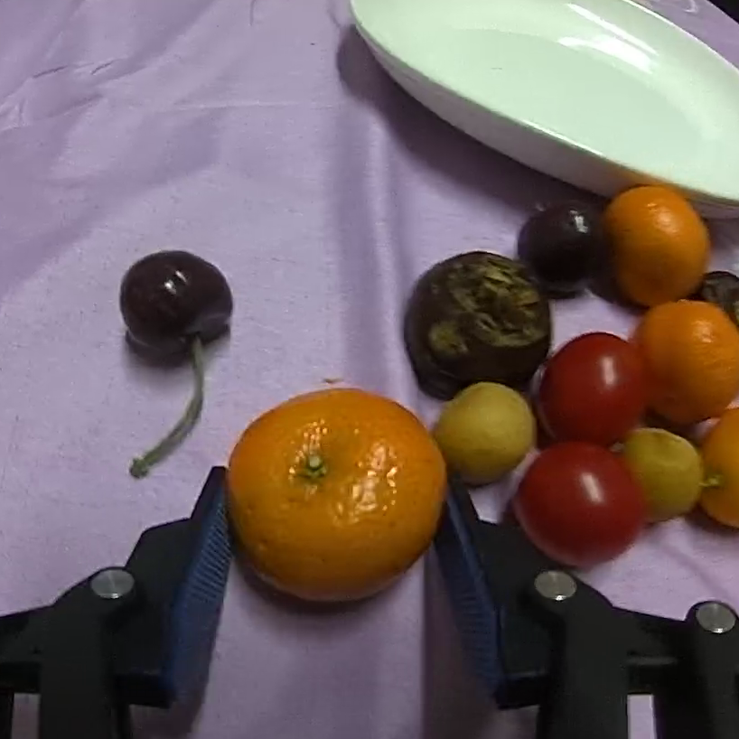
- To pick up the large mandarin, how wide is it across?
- 4.3 cm
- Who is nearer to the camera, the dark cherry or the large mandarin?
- the large mandarin
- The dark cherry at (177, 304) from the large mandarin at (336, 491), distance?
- 6.5 cm
